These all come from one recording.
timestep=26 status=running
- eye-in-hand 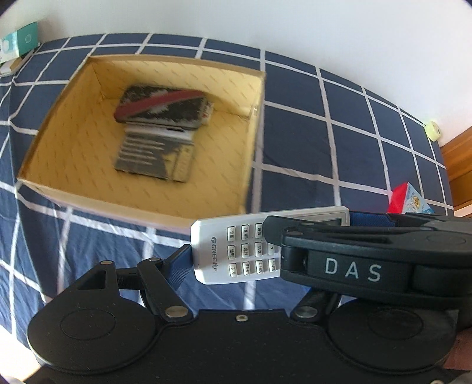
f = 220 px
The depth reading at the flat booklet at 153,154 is 31.9 centimetres.
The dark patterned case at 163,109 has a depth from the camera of 31.1 centimetres.
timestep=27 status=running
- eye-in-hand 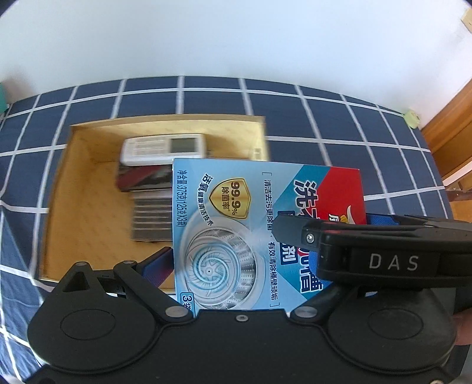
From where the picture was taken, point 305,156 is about 44.1 centimetres away.
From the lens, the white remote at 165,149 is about 31.5 centimetres away.
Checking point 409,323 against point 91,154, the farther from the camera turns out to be point 91,154.
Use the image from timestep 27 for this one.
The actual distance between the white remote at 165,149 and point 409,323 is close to 33.7 centimetres.
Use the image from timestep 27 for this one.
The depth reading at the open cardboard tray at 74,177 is 28.4 centimetres.
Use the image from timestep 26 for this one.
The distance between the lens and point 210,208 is 32.2 centimetres.
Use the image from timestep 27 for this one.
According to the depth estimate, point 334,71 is 49.9 centimetres from the camera.
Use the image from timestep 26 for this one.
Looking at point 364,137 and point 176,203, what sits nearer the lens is point 176,203.
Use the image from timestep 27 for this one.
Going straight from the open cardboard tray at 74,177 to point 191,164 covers 28.0 centimetres.
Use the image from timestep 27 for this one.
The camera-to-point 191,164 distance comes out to 14.3 centimetres.
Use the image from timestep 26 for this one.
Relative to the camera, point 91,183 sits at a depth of 29.5 centimetres.
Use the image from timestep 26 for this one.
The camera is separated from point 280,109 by 41.7 centimetres.
